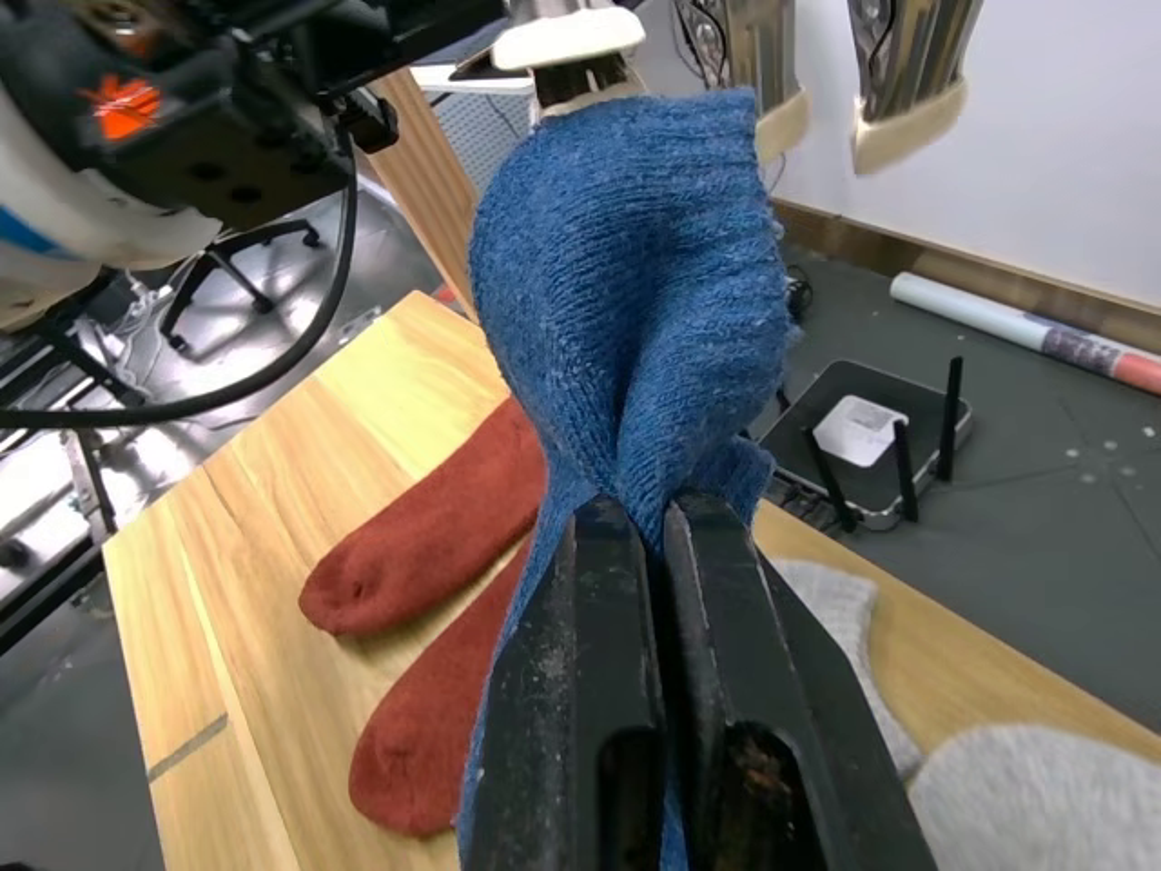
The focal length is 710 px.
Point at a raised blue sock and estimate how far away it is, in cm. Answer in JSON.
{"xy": [624, 311], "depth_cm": 10.3}
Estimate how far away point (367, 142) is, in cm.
16.9
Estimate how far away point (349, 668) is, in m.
0.346
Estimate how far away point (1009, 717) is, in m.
0.227
